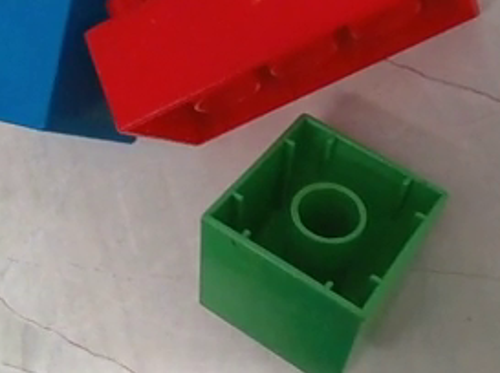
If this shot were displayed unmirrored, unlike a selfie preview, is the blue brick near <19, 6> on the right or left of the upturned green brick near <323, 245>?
left
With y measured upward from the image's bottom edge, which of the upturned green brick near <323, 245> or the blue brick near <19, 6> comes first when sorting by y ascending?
the upturned green brick
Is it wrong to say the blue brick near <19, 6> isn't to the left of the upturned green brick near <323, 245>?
yes
